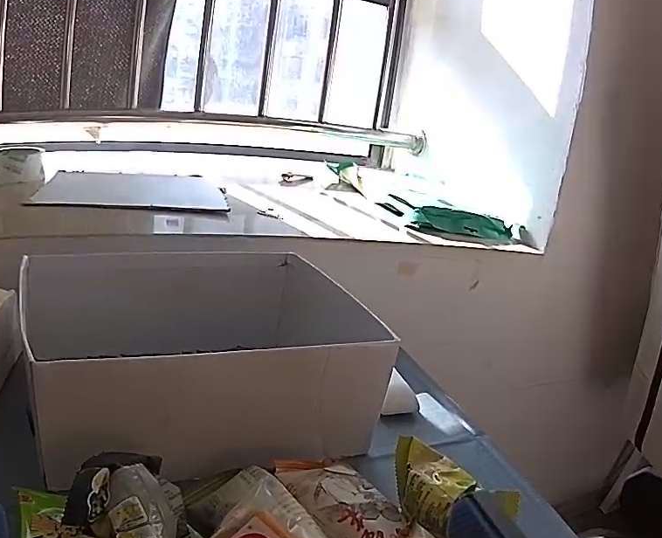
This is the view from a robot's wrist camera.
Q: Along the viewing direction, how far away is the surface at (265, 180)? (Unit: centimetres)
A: About 95.2 cm
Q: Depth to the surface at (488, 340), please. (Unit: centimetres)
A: About 87.2 cm
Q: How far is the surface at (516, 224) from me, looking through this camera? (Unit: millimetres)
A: About 915 mm
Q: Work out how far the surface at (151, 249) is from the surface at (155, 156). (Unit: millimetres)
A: About 503 mm
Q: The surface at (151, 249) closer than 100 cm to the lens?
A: Yes
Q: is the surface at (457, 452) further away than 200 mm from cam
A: Yes
